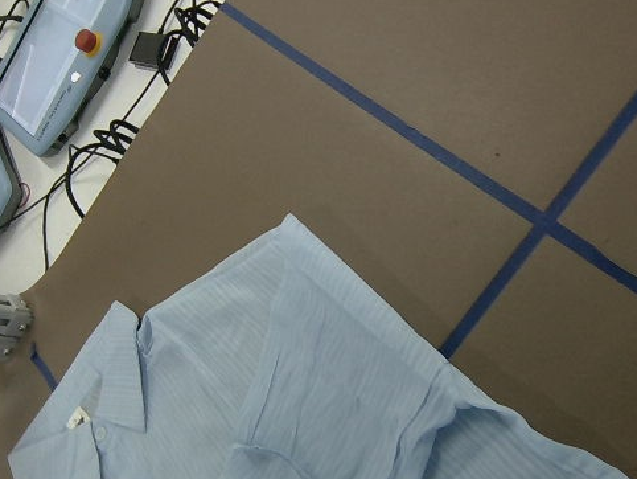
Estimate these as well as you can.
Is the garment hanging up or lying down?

It's lying down on the brown surface.

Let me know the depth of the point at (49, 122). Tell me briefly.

Approximately 34.5 inches.

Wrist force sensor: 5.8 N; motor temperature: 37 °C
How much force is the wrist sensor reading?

The wrist force sensor reads 5.8 N.

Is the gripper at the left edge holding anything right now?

No, nothing can be seen held in the part of it that's in view.

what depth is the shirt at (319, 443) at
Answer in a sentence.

It's about 17.3 inches away.

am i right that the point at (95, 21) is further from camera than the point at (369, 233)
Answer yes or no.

Yes

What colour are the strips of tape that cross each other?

Dark blue

